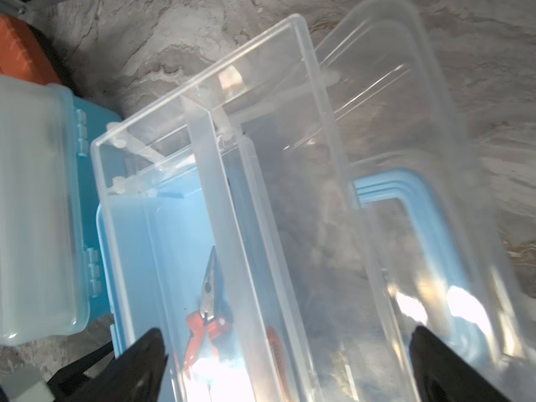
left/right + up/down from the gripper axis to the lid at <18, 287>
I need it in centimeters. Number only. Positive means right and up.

[-27.0, -9.2]

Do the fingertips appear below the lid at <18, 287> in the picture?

yes

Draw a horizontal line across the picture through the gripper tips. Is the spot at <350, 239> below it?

no

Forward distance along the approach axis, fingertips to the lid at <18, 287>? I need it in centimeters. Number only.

12.1

